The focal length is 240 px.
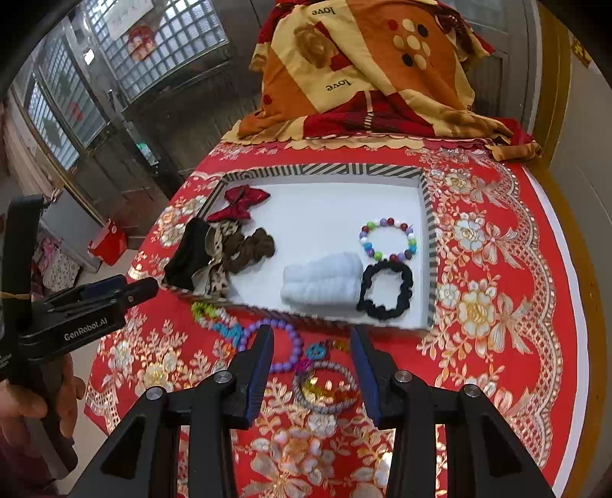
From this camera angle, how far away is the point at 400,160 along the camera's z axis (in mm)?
354

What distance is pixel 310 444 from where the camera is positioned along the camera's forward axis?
0.590 ft

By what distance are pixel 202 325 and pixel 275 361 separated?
107 mm

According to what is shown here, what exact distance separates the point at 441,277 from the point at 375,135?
1.082 feet

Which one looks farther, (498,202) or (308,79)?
(308,79)

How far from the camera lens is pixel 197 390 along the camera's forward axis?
0.07 metres

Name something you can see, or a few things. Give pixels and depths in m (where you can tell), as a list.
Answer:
- black scrunchie [386,291]: 0.241 m
- red floral tablecloth [497,268]: 0.220 m
- pale blue scrunchie [321,284]: 0.223 m
- striped bangle [325,387]
- purple bead bracelet [287,345]
- multicolour bead bracelet [388,239]

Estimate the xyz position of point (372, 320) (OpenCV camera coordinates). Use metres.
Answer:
(0.065, 0.049, 0.229)

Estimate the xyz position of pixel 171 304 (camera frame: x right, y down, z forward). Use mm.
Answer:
(-203, 49, 305)

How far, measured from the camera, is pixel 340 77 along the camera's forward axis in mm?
409

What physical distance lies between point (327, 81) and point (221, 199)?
1.237 feet

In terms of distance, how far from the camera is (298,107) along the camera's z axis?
1.509ft

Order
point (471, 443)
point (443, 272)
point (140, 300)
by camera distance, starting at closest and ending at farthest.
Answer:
point (471, 443) < point (140, 300) < point (443, 272)

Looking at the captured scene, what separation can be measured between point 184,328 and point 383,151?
1.428ft

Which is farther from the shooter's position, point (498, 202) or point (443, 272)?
point (498, 202)

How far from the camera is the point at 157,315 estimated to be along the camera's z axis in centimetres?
30.2

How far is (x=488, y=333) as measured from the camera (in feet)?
0.62

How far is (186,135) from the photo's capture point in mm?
842
